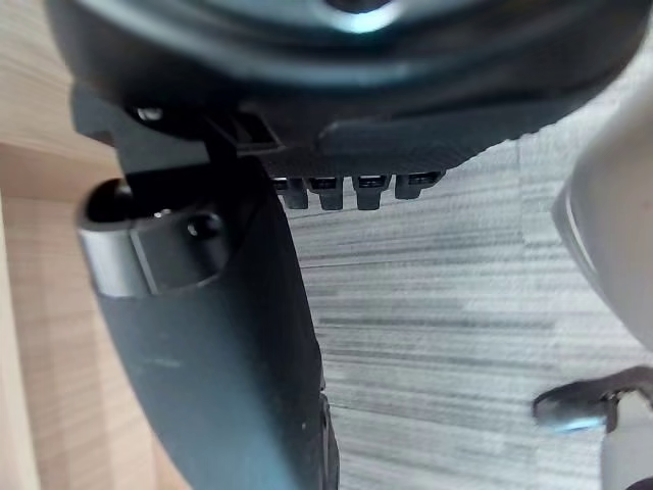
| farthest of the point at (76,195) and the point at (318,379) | point at (76,195) |
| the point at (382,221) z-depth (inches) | 25.5 |
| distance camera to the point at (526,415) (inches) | 21.1 |
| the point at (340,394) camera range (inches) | 27.2 |
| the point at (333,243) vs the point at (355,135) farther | point at (333,243) |
